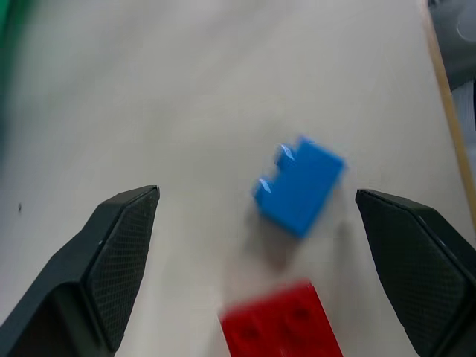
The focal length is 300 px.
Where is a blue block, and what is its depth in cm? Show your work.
Location: (299, 187)
Endpoints: (274, 222), (319, 146)
Size in the image = √((319 − 274)² + (222 − 146)²) = 88 px
Actual size ≈ 3.4 cm
Depth = focal length × actual size / size in the image = 300 × 3.4 / 88 = 11.6 cm
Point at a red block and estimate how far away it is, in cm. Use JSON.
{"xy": [282, 327], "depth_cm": 8.9}
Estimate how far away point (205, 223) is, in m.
0.122
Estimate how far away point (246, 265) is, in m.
0.115
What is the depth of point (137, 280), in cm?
8.1
